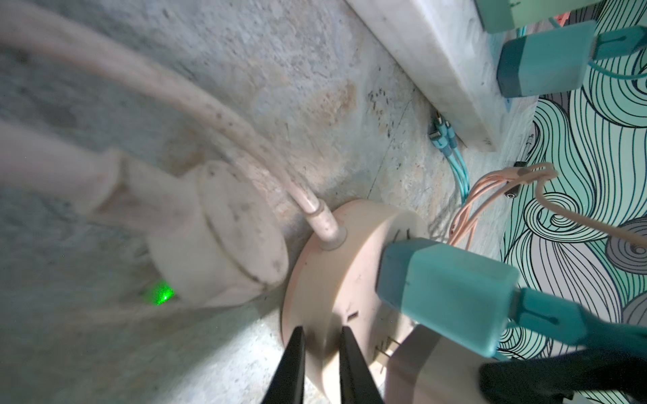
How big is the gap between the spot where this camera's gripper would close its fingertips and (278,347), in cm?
3.0

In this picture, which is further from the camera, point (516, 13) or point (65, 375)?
point (516, 13)

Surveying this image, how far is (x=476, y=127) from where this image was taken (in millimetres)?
189

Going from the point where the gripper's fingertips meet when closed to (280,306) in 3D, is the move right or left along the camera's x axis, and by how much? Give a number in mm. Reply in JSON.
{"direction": "left", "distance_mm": 17}

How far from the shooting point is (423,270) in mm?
92

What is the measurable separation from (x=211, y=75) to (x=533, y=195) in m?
0.81

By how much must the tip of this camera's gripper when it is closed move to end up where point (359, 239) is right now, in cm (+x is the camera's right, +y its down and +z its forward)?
(1.8, -3.8, 0.3)

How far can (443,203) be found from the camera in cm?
23.4

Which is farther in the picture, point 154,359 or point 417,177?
point 417,177

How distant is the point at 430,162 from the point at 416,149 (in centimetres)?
3.0

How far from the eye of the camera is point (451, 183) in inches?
9.39

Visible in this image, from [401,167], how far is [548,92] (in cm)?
13.0

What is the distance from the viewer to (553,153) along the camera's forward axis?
0.58 meters

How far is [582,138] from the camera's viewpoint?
544 mm

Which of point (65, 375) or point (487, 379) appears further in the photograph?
point (487, 379)

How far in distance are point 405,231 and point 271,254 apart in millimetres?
82

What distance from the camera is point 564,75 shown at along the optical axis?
0.506 ft

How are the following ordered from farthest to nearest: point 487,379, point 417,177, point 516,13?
point 417,177 > point 516,13 > point 487,379

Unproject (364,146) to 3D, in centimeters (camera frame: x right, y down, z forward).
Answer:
(2.6, -3.2, 12.8)

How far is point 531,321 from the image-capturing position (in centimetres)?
8.7

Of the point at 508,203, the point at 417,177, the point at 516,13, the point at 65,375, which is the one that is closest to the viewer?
the point at 65,375

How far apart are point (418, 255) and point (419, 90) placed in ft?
0.38

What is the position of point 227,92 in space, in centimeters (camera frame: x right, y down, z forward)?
(-3.0, -3.5, 7.4)

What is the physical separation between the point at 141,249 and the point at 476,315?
0.11 metres

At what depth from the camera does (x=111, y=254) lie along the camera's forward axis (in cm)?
6.2

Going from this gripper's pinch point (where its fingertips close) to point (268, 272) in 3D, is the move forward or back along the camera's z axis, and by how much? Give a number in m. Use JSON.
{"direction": "back", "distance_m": 0.038}

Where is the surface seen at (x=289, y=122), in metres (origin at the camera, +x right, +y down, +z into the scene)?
(-0.012, -0.032, 0.092)
